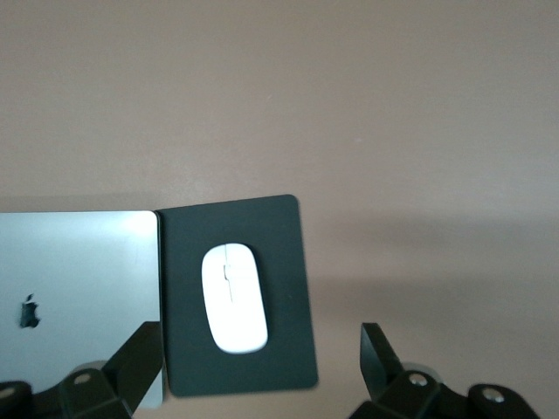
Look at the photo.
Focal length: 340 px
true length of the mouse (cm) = 12
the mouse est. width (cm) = 6
